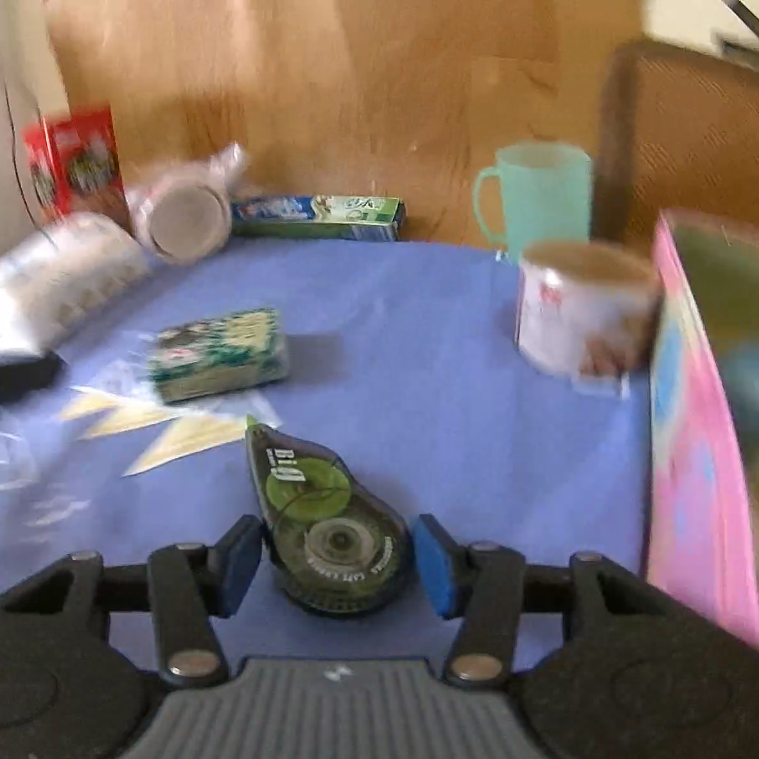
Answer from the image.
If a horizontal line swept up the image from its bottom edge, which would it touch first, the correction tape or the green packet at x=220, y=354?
the correction tape
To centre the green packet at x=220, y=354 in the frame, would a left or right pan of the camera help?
left
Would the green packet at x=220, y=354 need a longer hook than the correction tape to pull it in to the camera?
yes
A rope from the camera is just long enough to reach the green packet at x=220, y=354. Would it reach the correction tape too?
yes
